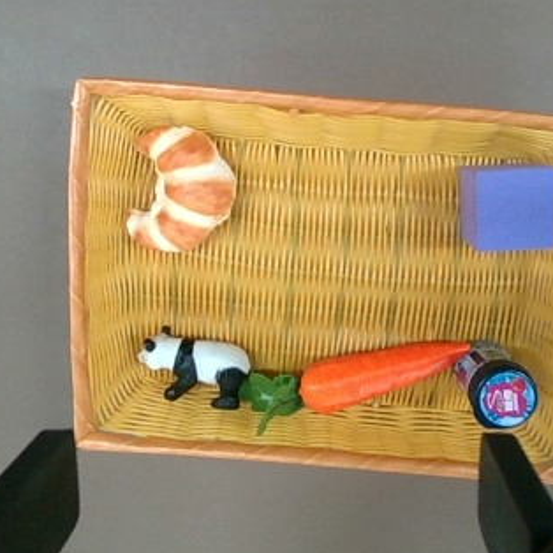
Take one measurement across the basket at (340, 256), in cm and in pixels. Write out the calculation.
Real span ~ 27.9 cm
Edges: (317, 464), (344, 98)
Span in the image = sqrt((344 - 317)**2 + (464 - 98)**2) = 367 px
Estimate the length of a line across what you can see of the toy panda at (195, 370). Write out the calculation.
Real span ~ 8.4 cm
Edges: (140, 357), (241, 381)
Span in the image = sqrt((241 - 140)**2 + (381 - 357)**2) = 104 px
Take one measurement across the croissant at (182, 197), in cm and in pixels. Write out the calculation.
Real span ~ 9.4 cm
Edges: (176, 250), (190, 129)
Span in the image = sqrt((190 - 176)**2 + (250 - 129)**2) = 122 px
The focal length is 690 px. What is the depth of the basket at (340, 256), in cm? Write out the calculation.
Distance = focal length * real span / span in the image = 690 * 27.9 / 367 = 52.5 cm
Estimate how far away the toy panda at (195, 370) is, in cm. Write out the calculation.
Distance = focal length * real span / span in the image = 690 * 8.4 / 104 = 55.7 cm
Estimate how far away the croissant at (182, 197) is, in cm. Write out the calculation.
Distance = focal length * real span / span in the image = 690 * 9.4 / 122 = 53.2 cm
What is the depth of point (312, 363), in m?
0.575
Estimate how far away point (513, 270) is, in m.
0.568
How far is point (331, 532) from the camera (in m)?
0.602
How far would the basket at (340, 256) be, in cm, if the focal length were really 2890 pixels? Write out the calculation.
Distance = focal length * real span / span in the image = 2890 * 27.9 / 367 = 219.7 cm
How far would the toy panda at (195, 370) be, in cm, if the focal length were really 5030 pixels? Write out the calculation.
Distance = focal length * real span / span in the image = 5030 * 8.4 / 104 = 406.3 cm
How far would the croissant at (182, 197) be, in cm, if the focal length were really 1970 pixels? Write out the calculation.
Distance = focal length * real span / span in the image = 1970 * 9.4 / 122 = 151.8 cm
